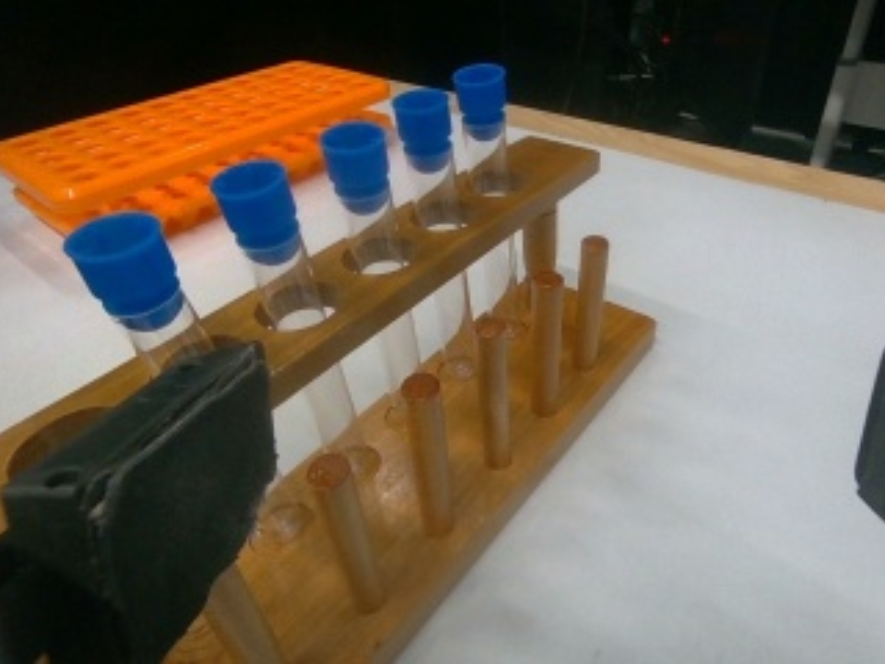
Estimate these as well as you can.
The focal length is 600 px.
- depth of the wooden rack: 16.3 cm
- the blue cap near [117, 250]–the wooden rack near [324, 632] distance: 11.2 cm
- approx. length of the blue cap near [117, 250]: 2.1 cm
